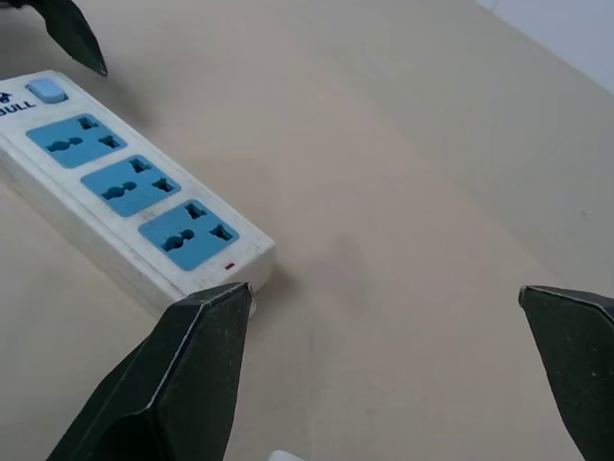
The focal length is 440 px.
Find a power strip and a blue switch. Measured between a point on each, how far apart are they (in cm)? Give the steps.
Power strip: pixel (143, 219), depth ≈ 20.3 cm
Blue switch: pixel (43, 88), depth ≈ 23.7 cm
Offset in the image plane ≈ 10.3 cm
Depth offset = 23.7 − 20.3 = 3.4 cm
Distance = √(offset in the image plane² + depth offset²) = √(10.3² + 3.4²) = 10.8 cm
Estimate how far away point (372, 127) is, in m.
0.355
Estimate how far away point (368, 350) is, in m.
0.231
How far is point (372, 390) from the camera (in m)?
0.217
